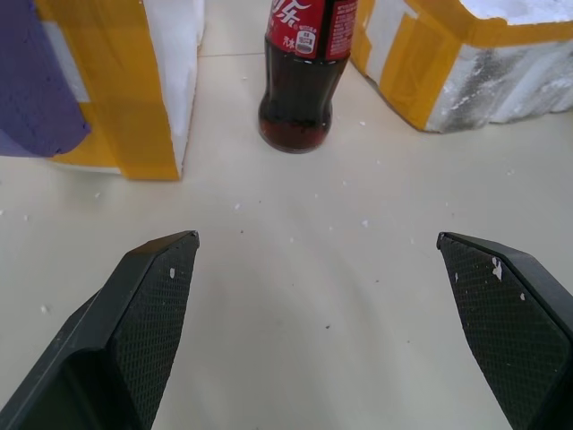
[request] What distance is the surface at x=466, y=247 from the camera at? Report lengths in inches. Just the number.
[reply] 3.4
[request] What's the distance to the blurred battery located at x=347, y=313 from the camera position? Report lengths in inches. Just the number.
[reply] Not in frame
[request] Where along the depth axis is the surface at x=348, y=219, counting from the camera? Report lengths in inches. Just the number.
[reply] 9.4
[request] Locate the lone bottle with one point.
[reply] x=304, y=81
